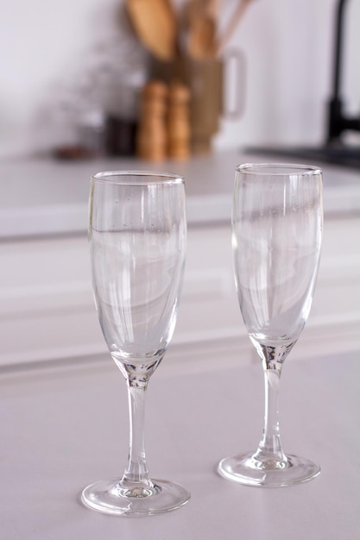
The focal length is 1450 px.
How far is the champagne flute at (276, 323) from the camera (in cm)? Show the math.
Opposite edges: (272, 163), (268, 488)
Actual size ≈ 20.2 cm
Size in pixels = sqrt((272 - 268)^2 + (488 - 163)^2) = 325 px
Distance from the camera = focal length * actual size / size in pixels = 1450 * 20.2 / 325 = 90.1 cm
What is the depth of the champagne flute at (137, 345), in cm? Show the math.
Opposite edges: (135, 172), (135, 516)
Actual size ≈ 20.3 cm
Size in pixels = 516 - 172 = 344 px
Distance from the camera = focal length * actual size / size in pixels = 1450 * 20.3 / 344 = 85.6 cm
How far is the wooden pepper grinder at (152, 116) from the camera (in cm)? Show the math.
Opposite edges: (153, 81), (151, 161)
Actual size ≈ 16.1 cm
Size in pixels = sqrt((153 - 151)^2 + (161 - 81)^2) = 80 px
Distance from the camera = focal length * actual size / size in pixels = 1450 * 16.1 / 80 = 291.8 cm
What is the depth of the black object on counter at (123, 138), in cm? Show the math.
Opposite edges: (120, 116), (120, 156)
Actual size ≈ 8.3 cm
Size in pixels = 156 - 116 = 40 px
Distance from the camera = focal length * actual size / size in pixels = 1450 * 8.3 / 40 = 300.9 cm
